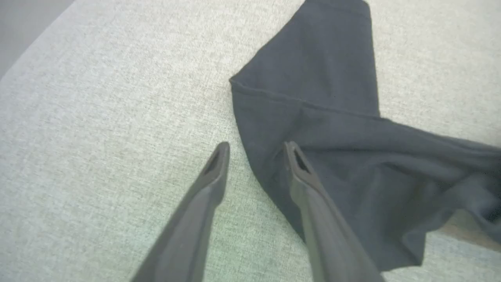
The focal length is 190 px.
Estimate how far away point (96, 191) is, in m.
0.122
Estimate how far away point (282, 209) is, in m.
0.115
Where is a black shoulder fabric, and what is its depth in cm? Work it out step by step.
Position in the image: (402, 174)
Edges: (264, 45), (434, 229)
Apparent span = √((434 − 264)² + (229 − 45)²) = 251 px
Actual span ≈ 17.1 cm
Distance = focal length × actual span / apparent span = 190 × 17.1 / 251 = 12.9 cm
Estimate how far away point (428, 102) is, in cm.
14.1
